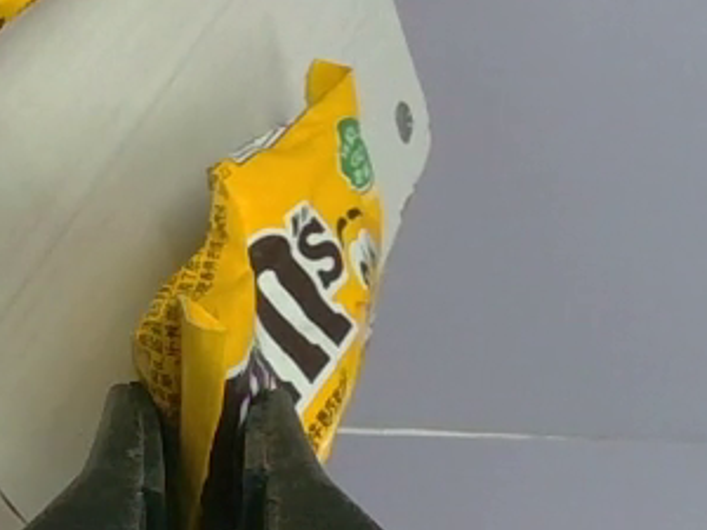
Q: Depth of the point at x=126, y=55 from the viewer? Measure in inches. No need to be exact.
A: 7 in
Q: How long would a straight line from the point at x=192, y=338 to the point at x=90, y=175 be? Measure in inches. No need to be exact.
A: 3 in
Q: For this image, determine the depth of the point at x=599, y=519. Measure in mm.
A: 435 mm
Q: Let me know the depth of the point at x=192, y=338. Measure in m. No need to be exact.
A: 0.12 m
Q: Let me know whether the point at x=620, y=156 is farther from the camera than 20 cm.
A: Yes
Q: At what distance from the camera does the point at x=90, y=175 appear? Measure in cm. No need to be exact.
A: 17 cm
